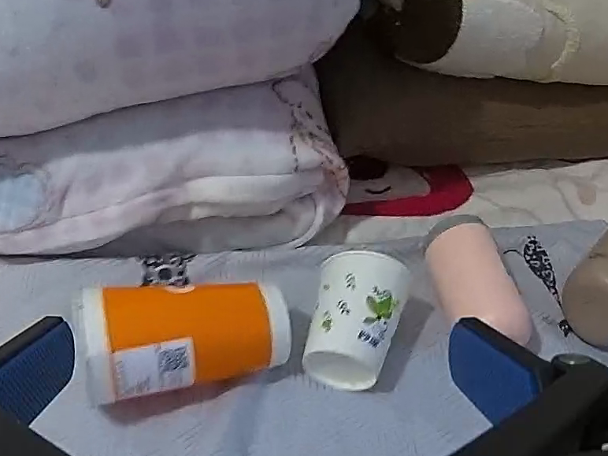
Is the pink cup at pixel (473, 283) found to the left or right of the white paper cup at pixel (364, 287) in this wrist-cam image? Format: JSON Answer: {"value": "right"}
Considering the gripper fingers open to 100 millimetres, is the white paper cup at pixel (364, 287) too wide to fit between them? Format: JSON Answer: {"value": false}
